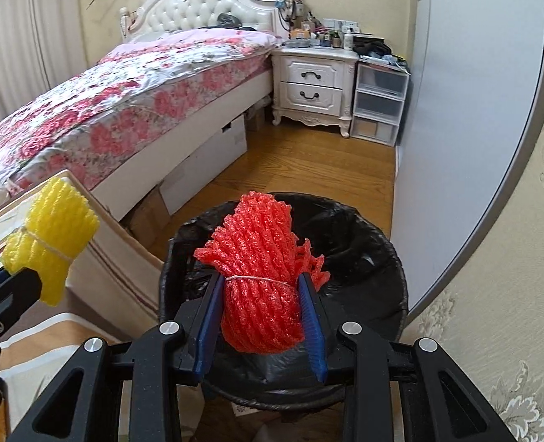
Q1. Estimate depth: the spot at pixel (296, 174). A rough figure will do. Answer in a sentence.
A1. Relative to the camera, the spot at pixel (296, 174) sits at a depth of 1.33 m.

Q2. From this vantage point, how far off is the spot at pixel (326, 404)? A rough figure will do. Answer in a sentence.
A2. The estimated depth of the spot at pixel (326, 404) from the camera is 0.17 m.

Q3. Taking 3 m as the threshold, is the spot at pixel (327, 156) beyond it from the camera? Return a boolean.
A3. false

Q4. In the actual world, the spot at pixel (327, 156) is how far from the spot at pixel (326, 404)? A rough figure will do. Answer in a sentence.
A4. The distance of the spot at pixel (327, 156) from the spot at pixel (326, 404) is about 1.41 m.

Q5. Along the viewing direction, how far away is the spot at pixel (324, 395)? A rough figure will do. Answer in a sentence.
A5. The estimated depth of the spot at pixel (324, 395) from the camera is 0.18 m.

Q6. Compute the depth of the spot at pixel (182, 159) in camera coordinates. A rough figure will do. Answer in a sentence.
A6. In camera coordinates, the spot at pixel (182, 159) has a depth of 1.02 m.

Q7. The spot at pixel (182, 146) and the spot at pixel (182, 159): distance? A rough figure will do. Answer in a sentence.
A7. The estimated distance from the spot at pixel (182, 159) to the spot at pixel (182, 146) is 0.06 m.

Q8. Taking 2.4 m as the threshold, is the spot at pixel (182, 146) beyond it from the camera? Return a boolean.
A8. false

